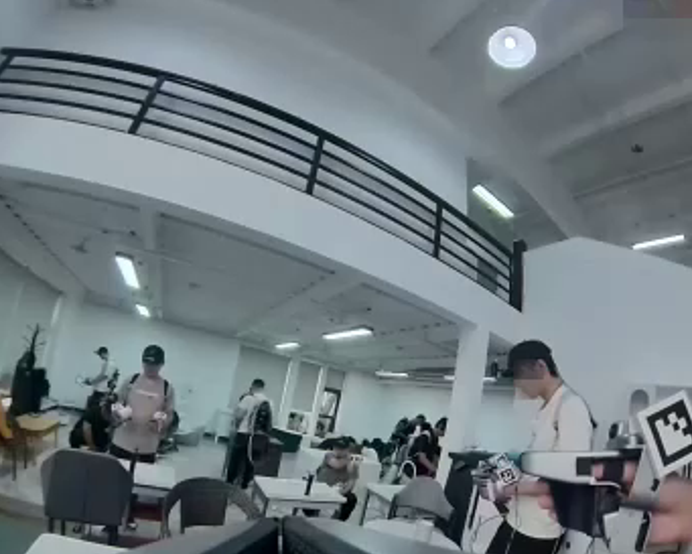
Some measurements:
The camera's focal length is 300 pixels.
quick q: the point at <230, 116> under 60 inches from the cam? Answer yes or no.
No
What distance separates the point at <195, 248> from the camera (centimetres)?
The depth is 327.2 centimetres.
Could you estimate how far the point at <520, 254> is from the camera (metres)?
It's about 4.556 metres away.
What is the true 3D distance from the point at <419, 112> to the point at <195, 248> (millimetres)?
It comes to 3185 millimetres.
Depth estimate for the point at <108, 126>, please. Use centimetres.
I'd say 205.2 centimetres.
